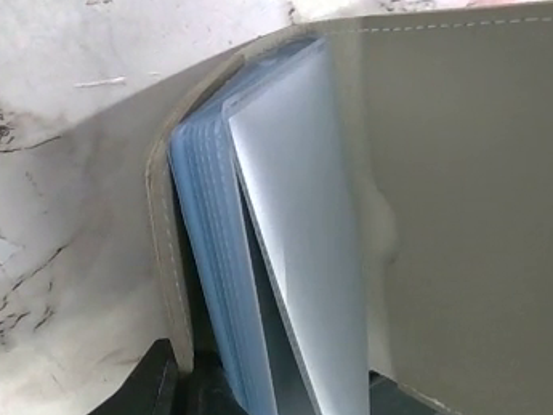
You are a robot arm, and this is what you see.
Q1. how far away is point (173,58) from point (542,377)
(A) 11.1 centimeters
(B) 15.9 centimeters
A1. A

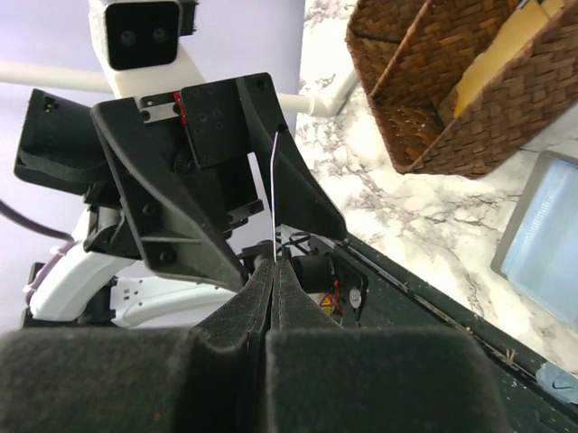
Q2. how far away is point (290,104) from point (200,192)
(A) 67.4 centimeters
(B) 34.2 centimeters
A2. B

